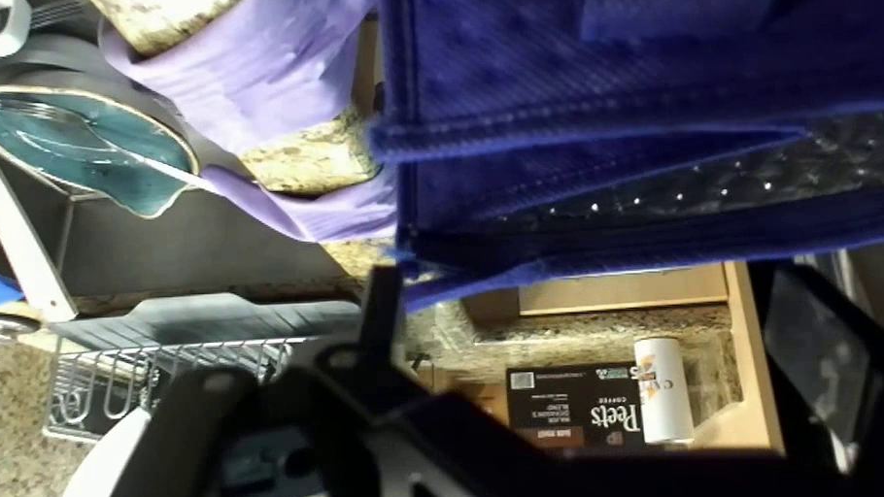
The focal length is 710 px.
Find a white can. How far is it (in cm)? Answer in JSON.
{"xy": [661, 387], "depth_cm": 105.0}
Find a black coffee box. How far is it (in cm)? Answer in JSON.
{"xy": [577, 409], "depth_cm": 118.2}
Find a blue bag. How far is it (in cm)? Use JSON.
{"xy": [493, 28], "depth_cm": 15.4}
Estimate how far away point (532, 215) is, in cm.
22.4
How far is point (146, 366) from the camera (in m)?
0.853
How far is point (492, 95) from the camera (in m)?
0.155
